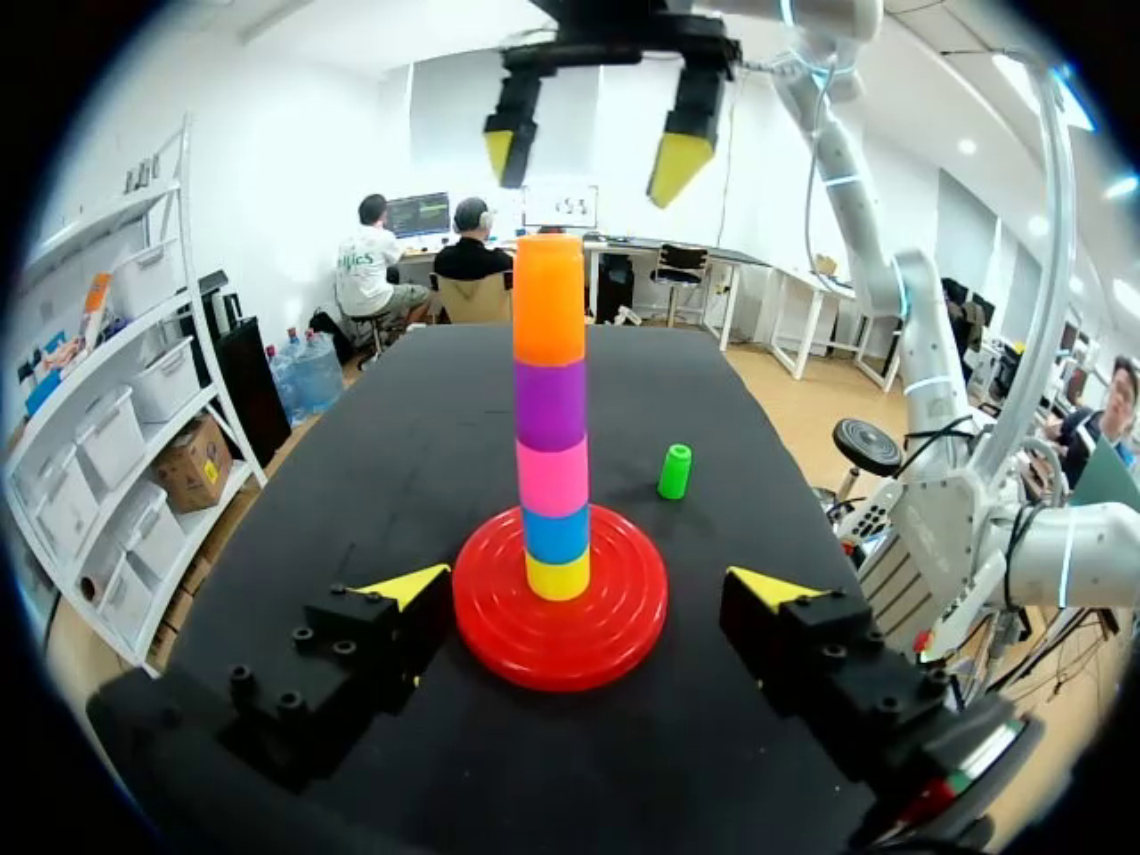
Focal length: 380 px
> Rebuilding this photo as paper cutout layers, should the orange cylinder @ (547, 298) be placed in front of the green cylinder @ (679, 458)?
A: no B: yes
B
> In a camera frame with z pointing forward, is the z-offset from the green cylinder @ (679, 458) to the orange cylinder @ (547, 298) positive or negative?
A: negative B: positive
A
